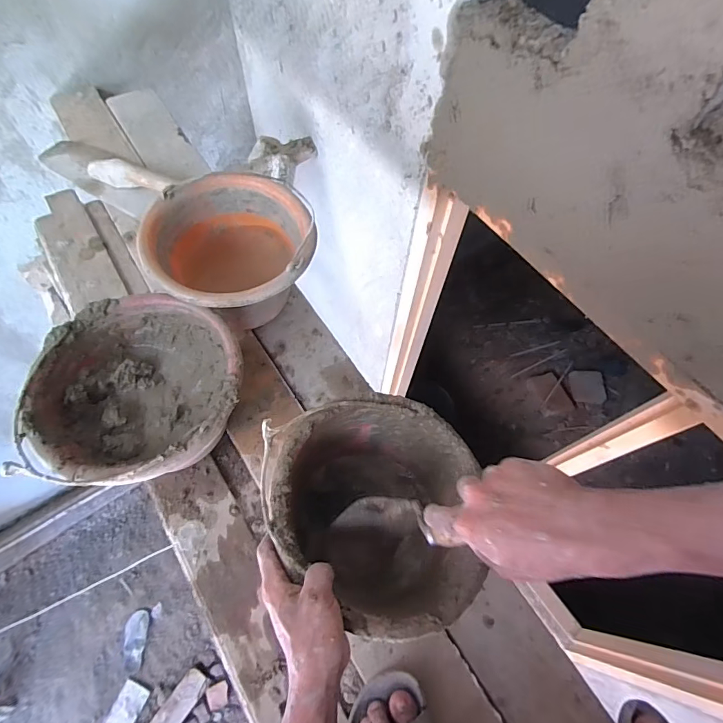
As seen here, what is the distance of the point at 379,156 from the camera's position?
887 millimetres

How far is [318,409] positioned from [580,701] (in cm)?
49.3

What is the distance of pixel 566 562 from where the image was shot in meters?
0.284

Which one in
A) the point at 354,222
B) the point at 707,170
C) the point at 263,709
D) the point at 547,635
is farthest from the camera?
the point at 354,222

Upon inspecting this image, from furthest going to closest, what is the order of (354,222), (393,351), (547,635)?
1. (393,351)
2. (354,222)
3. (547,635)

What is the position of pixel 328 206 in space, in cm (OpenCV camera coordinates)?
(-10.1, -46.6, 125.5)

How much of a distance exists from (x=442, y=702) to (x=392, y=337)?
97.6 centimetres

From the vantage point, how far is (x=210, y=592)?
55.9cm

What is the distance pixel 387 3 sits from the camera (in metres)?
0.685

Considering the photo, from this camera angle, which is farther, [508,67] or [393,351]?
[393,351]

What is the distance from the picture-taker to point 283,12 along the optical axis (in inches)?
37.83

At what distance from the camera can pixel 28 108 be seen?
1.087m

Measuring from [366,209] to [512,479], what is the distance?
2.909 feet

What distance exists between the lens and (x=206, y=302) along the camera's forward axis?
0.571 m

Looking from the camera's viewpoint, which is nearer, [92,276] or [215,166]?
[92,276]

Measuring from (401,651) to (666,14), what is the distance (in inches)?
29.14

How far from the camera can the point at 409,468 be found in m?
0.571

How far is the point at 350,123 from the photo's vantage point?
93.0 centimetres

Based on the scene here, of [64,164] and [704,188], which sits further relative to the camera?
[64,164]

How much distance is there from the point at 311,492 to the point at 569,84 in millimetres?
598

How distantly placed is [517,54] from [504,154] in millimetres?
121

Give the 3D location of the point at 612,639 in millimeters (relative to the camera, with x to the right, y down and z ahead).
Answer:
(882, 977, 1467)

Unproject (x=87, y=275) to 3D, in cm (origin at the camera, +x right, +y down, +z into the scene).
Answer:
(-51.8, -16.2, 78.7)
